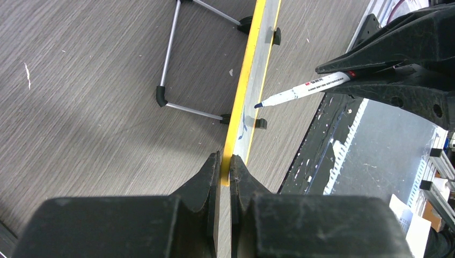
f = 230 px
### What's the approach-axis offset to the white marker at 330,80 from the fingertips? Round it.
0.07 m or so.

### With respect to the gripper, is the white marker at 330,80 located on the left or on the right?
From what I can see, right.

